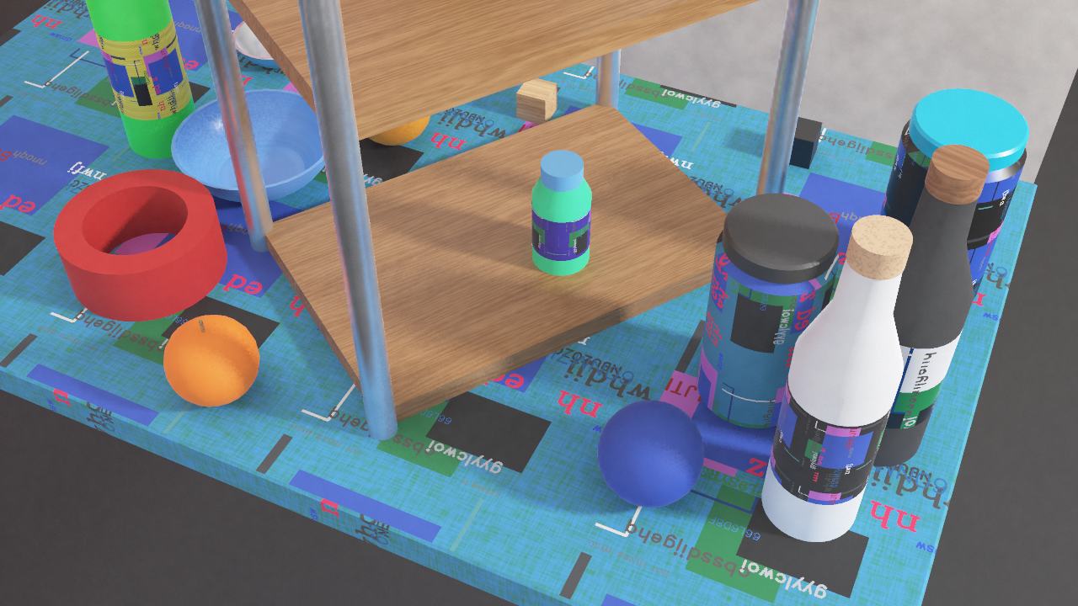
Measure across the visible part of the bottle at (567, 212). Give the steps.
Real size ≈ 4.2 cm
Opposite edges: (531, 212), (590, 212)
Size in pixels = 590 - 531 = 59 px
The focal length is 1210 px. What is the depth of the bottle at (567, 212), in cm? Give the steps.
Depth = focal length × real size / size in pixels = 1210 × 4.2 / 59 = 86.1 cm
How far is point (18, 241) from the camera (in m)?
0.943
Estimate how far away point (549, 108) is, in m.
1.042
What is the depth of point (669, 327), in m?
0.877
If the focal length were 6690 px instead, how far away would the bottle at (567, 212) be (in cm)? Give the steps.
Depth = focal length × real size / size in pixels = 6690 × 4.2 / 59 = 476.2 cm
